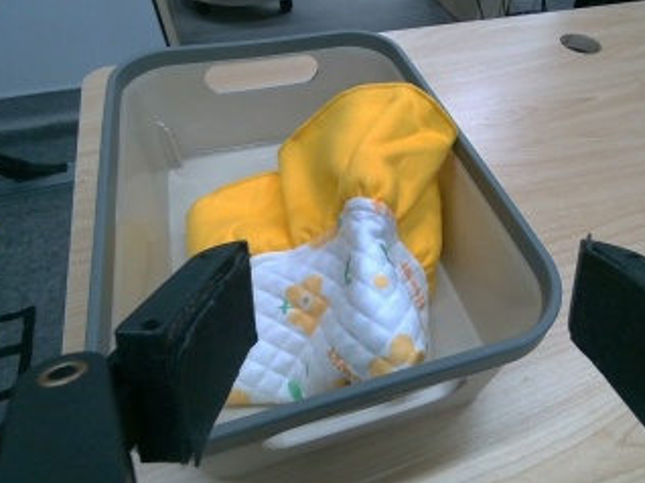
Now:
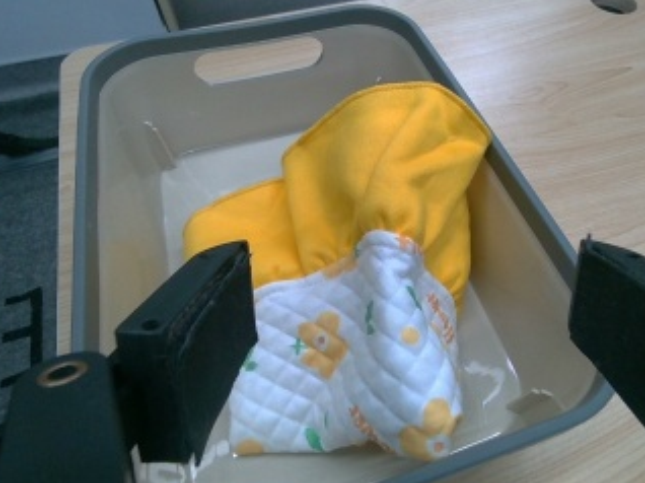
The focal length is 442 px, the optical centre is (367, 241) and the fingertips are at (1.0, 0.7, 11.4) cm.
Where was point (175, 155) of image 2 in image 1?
[182, 155]
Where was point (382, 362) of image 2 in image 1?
[356, 305]
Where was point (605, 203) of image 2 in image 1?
[568, 208]
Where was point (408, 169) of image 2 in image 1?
[384, 149]
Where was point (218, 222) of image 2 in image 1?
[218, 207]
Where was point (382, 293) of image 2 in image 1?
[358, 248]
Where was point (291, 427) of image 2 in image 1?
[275, 379]
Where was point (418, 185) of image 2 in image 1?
[392, 163]
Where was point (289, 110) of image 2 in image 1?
[286, 120]
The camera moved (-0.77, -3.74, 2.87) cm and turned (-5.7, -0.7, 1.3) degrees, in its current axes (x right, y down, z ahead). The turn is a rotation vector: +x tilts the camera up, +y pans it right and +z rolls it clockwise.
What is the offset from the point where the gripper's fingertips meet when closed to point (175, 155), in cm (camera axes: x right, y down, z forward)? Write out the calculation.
In image 1: (182, 155)
Lens distortion: small
Corrected for the turn = (182, 155) rotated by (5.7, 0.7, -1.3) degrees = (181, 113)
Disparity in y = 113 − 155 = -42 px
Pixels from centre = 113 − 241 = -128 px
Depth = (focal length × move down − pixels from centre × move ahead) / disparity = (442 × (-3.74) − (-128) × 2.87) / (-42) = (-1653.08 − (-367.36)) / (-42) = -1285.72 / (-42) = 30.6 cm
Right of the camera = (x − centre x) × depth / focal length = (175 − 367) × 30.6 / 442 = -13.3 cm
Down from the camera = (y − centre y) × depth / focal length = (155 − 241) × 30.6 / 442 = -6.0 cm
From the fingertips = (right, down, depth) − fingertips = (-13.3, -6.0, 30.6) − (1.0, 0.7, 11.4) = (-14.3, -6.7, 19.2) cm
If I closed now, would that point be between the fingertips? no
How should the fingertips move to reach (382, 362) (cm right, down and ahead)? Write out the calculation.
In image 1: (356, 305)
Lens distortion: small
Corrected for the turn = (356, 305) rotated by (5.7, 0.7, -1.3) degrees = (362, 261)
Disparity in y = 261 − 362 = -101 px
Pixels from centre = 261 − 241 = 20 px
Depth = (focal length × move down − pixels from centre × move ahead) / disparity = (442 × (-3.74) − 20 × 2.87) / (-101) = (-1653.08 − 57.4) / (-101) = -1710.48 / (-101) = 16.9 cm
Right of the camera = (x − centre x) × depth / focal length = (382 − 367) × 16.9 / 442 = 0.6 cm
Down from the camera = (y − centre y) × depth / focal length = (362 − 241) × 16.9 / 442 = 4.6 cm
From the fingertips = (right, down, depth) − fingertips = (0.6, 4.6, 16.9) − (1.0, 0.7, 11.4) = (-0.4, 3.9, 5.5) cm
If I closed now, would that point be between the fingertips? no
